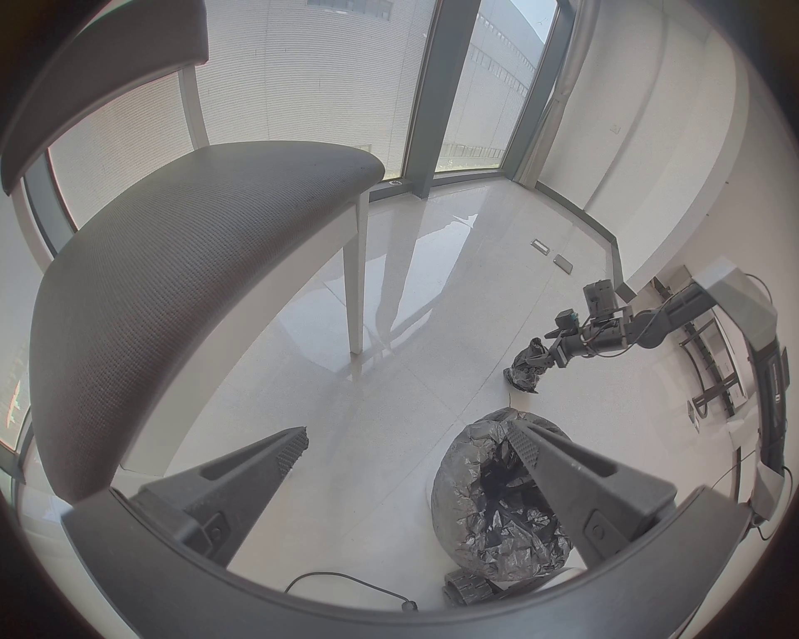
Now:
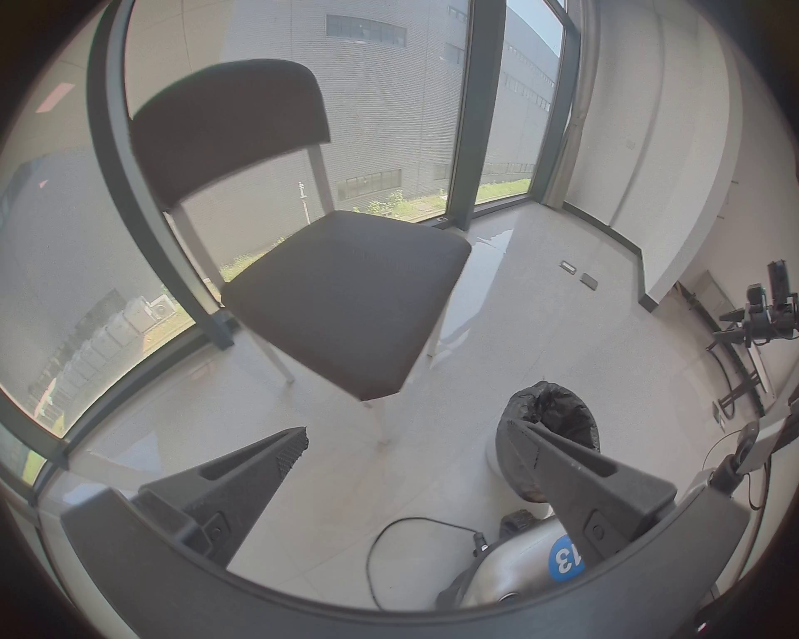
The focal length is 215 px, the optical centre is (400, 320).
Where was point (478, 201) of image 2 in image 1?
[440, 169]
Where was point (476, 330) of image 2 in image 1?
[422, 318]
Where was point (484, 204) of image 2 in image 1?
[446, 172]
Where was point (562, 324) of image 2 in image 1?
[533, 313]
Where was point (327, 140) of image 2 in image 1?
[204, 58]
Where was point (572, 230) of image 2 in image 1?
[544, 210]
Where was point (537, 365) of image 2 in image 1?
[501, 366]
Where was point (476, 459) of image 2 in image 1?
[412, 501]
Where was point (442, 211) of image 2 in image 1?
[397, 175]
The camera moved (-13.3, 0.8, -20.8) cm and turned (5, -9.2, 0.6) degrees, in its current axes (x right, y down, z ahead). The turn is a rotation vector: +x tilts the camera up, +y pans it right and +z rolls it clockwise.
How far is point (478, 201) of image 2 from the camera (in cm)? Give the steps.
Same point in image 1: (440, 169)
Lens distortion: too large to triangulate
Depth by eye ≈ 150.2 cm
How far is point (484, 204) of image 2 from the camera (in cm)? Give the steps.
Same point in image 1: (446, 172)
Lens distortion: too large to triangulate
Depth by eye ≈ 154.4 cm
